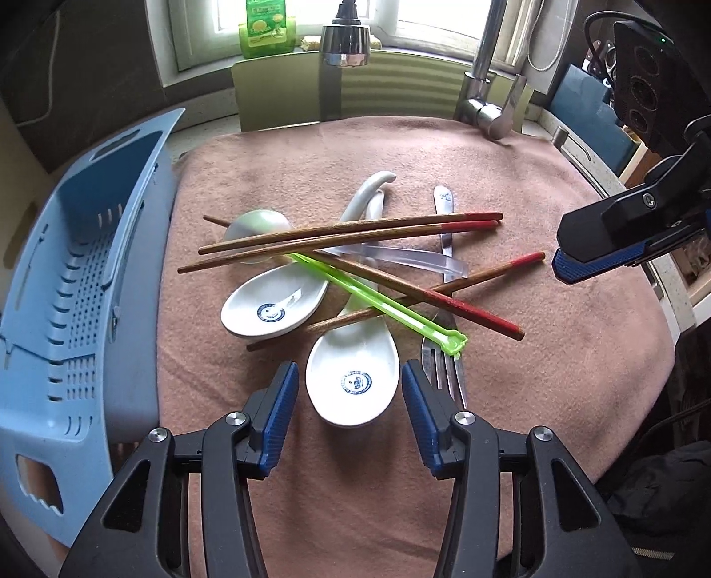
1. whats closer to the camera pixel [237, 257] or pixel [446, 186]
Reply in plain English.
Pixel [237, 257] is nearer.
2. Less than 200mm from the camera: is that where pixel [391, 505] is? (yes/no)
Yes
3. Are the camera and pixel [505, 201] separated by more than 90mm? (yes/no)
Yes
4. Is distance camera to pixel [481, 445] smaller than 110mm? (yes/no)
Yes
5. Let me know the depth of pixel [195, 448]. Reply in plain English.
64mm from the camera.
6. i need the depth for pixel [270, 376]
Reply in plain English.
134mm.
